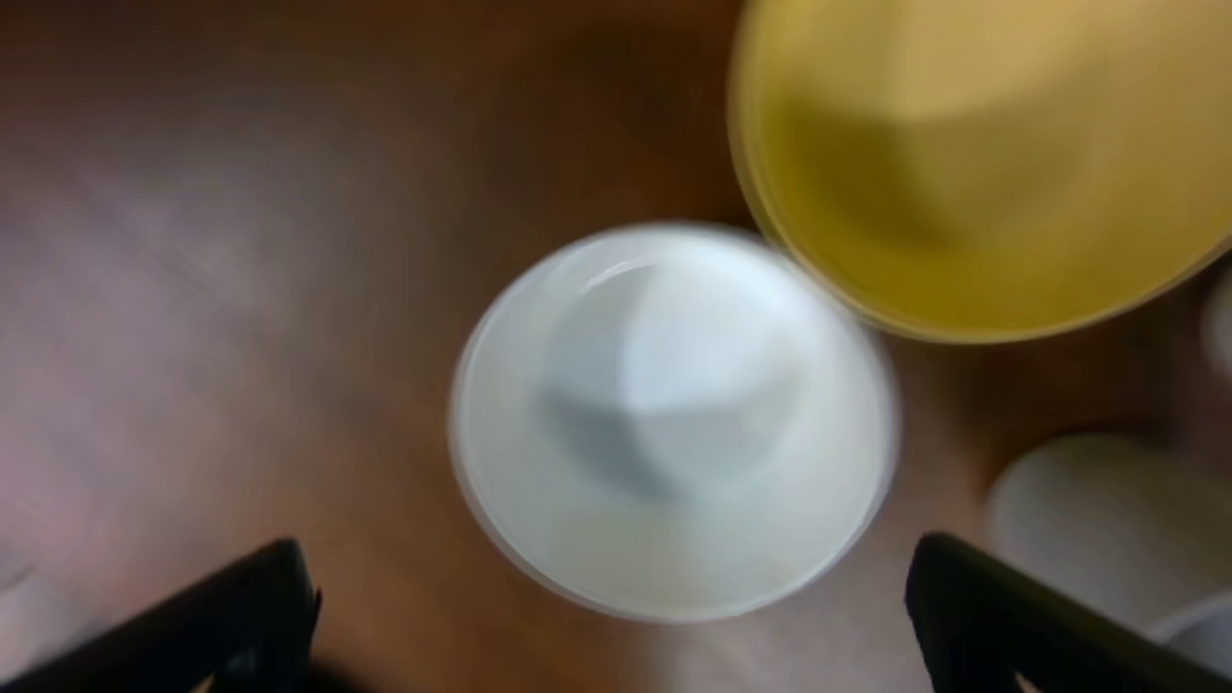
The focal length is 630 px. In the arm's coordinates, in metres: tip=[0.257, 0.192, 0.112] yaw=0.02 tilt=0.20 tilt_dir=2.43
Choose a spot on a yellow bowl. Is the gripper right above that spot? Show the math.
Yellow bowl: at (982, 143)
Spot straight below the gripper: (671, 334)
Error right in the image ≈ 0.087 m
Error up in the image ≈ 0.063 m
Image right, in the arm's axes = (cos(yaw), sin(yaw)) = (cos(0.02), sin(0.02)) = (1.000, 0.020)
Image up, in the arm's axes = (-sin(yaw), cos(yaw)) = (-0.020, 1.000)
Move = error right · image right + error up · image up = 0.087 · (1.000, 0.020) + 0.063 · (-0.020, 1.000) = (0.086, 0.065) m
Goal = tip + move = (0.257, 0.192) + (0.086, 0.065) = (0.343, 0.257) m
Length of the move = √(0.086² + 0.065²) = 0.108 m
Lined up (within 0.02 m)? 0.108 ≥ 0.02, so no
